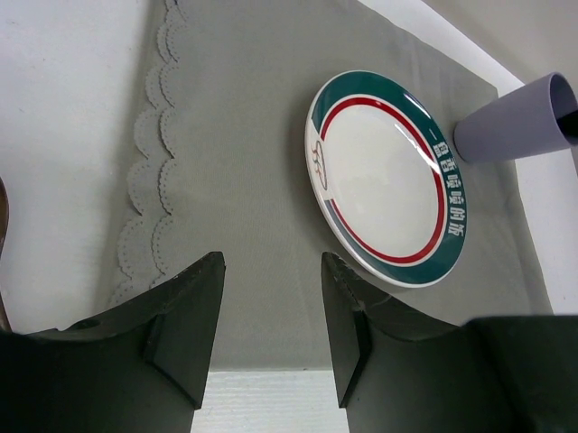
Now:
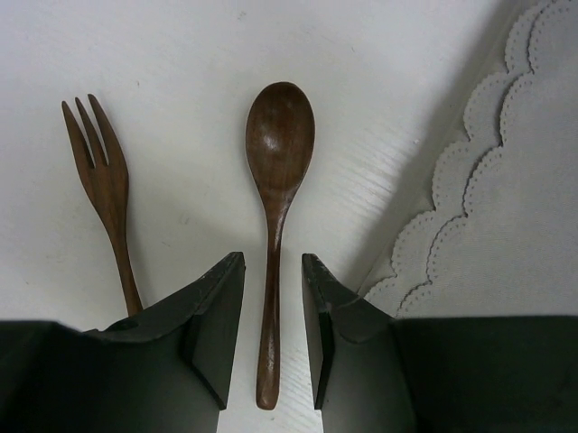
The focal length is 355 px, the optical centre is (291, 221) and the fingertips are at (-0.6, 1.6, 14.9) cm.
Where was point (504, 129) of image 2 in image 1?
[170, 147]
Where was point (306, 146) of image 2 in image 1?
out of view
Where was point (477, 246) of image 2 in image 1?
[189, 235]
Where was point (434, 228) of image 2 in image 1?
[148, 230]
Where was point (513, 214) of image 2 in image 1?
[203, 203]
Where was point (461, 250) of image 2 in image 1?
[178, 241]
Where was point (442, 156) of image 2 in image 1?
[130, 174]
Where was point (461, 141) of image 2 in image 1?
[141, 160]
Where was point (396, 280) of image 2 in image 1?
[132, 282]
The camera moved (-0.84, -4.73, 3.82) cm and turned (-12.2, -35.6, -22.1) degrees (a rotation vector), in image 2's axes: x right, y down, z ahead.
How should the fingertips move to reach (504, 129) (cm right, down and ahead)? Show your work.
Match in image 1: (170, 147)
Lens distortion: small
With the camera's turn undone = (170, 147) rotated by (12.2, 35.6, 22.1) degrees = (450, 61)
Shift in y = 61 - 129 = -68 px
Pixels from centre = 61 - 221 = -160 px
Depth = (focal length × move down - pixels from centre × move ahead) / shift = (355 × (-4.73) - (-160) × 3.82) / (-68) = (-1679.15 - (-611.2)) / (-68) = -1067.95 / (-68) = 15.7 cm
Right of the camera ≈ 9.6 cm
Down from the camera ≈ -4.1 cm
From the fingertips = (right, down, depth) - fingertips = (9.6, -4.1, 15.7) - (-0.6, 1.6, 14.9) = (10.2, -5.7, 0.8) cm
Between the fingers? no
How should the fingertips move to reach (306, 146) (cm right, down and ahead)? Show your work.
Match in image 1: out of view, so can't triangulate
Depth by eye ≈ 16.5 cm
Right of the camera = (x - centre x) × depth / focal length = (306 - 291) × 16.5 / 355 = 0.7 cm
Down from the camera = (y - centre y) × depth / focal length = (146 - 221) × 16.5 / 355 = -3.5 cm
From the fingertips = (right, down, depth) - fingertips = (0.7, -3.5, 16.5) - (-0.6, 1.6, 14.9) = (1.3, -5.1, 1.6) cm
Between the fingers? no
